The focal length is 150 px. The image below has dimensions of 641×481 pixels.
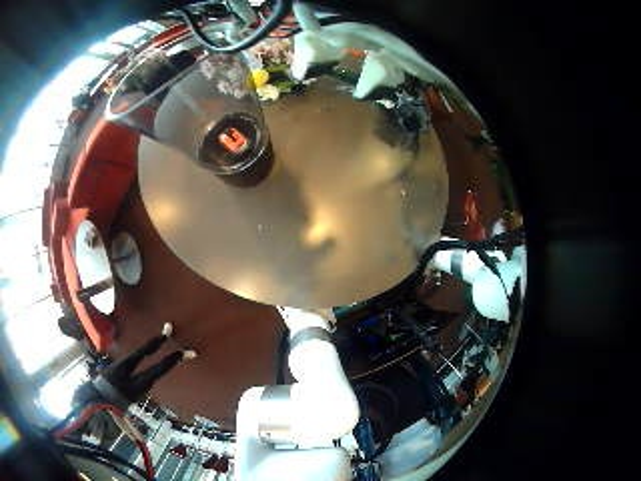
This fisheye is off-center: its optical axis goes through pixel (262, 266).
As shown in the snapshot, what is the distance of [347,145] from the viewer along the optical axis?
228mm

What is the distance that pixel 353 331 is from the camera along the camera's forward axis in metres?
0.409

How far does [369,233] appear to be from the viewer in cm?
26.8

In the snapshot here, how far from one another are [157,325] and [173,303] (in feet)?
1.874

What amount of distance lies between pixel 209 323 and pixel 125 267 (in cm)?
120.7

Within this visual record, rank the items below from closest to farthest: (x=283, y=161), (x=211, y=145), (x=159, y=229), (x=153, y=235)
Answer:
(x=211, y=145)
(x=283, y=161)
(x=159, y=229)
(x=153, y=235)

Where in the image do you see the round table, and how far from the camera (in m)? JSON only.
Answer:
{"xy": [321, 221], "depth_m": 0.280}

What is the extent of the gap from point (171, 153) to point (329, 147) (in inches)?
14.49

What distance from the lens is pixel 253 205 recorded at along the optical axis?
0.292m

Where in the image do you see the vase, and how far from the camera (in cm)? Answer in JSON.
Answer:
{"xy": [237, 141], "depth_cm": 15.3}

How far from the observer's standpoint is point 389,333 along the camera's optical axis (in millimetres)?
326

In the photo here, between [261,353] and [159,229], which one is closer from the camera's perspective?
[159,229]

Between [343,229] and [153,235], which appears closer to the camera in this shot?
[343,229]

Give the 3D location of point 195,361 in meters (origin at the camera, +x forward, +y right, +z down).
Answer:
(1.710, -0.884, 1.285)

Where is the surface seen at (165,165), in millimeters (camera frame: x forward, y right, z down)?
(289, -240, -255)

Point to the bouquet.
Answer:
[267,81]

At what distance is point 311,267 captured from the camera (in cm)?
30.7

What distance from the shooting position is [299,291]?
1.066 feet

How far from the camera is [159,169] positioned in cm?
29.4

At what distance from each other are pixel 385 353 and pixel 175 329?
6.535ft
